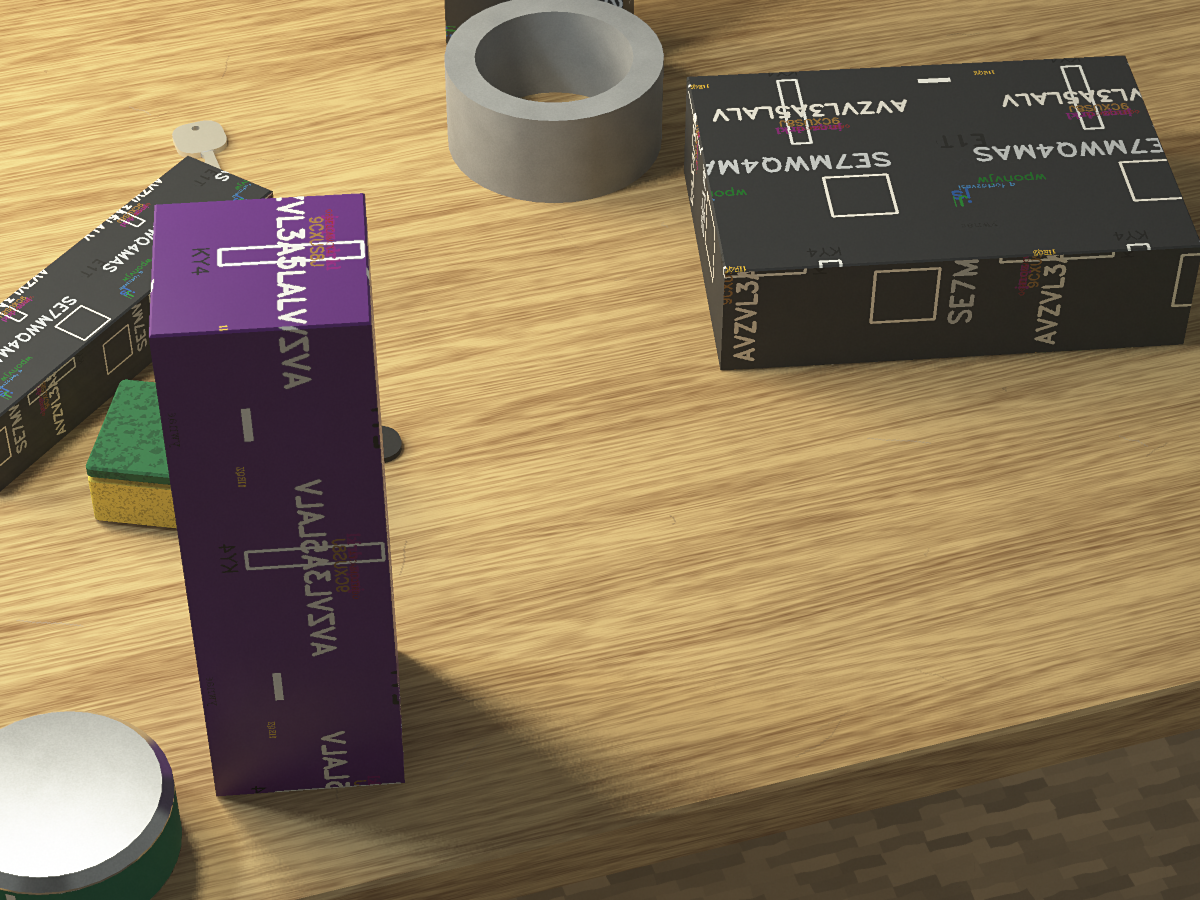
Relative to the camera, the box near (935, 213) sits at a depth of 1179 millimeters.
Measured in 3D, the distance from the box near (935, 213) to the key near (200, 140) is 369 millimeters.
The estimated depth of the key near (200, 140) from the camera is 1308 millimeters.
